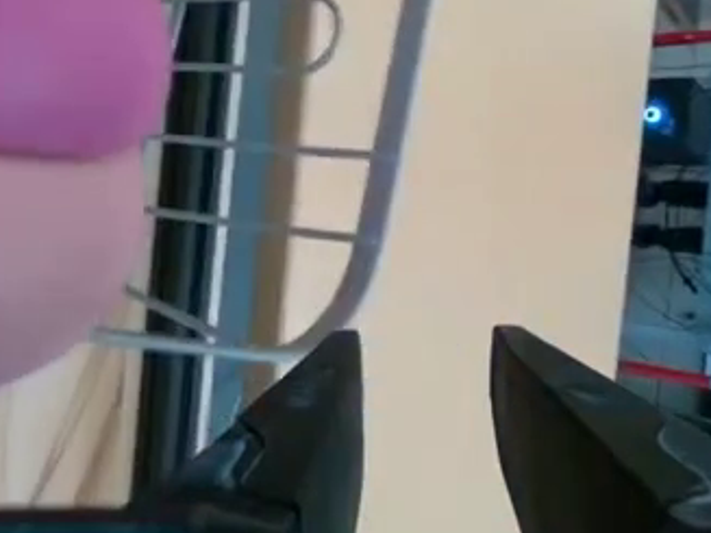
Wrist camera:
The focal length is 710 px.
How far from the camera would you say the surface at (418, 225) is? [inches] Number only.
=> 19.3
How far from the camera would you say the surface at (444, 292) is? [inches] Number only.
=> 21.0
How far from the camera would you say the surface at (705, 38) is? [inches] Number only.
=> 102.1
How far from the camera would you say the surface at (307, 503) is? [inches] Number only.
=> 2.8
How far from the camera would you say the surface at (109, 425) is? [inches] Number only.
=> 11.9
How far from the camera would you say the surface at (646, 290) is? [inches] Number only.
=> 121.7
